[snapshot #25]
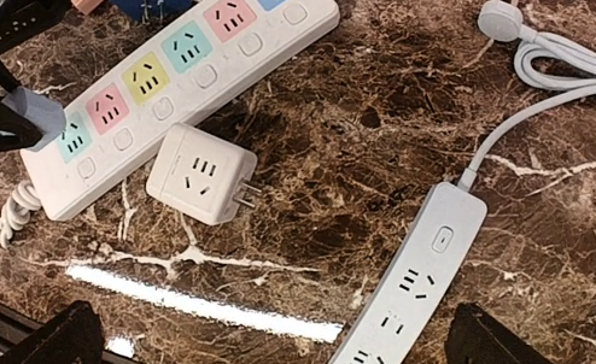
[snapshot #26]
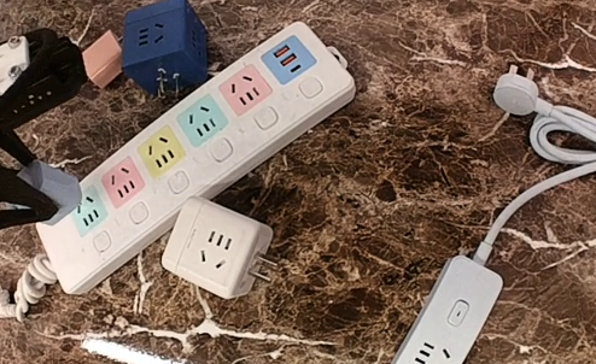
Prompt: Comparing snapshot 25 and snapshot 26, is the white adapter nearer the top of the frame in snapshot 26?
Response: no

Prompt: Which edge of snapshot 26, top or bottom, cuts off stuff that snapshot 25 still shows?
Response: bottom

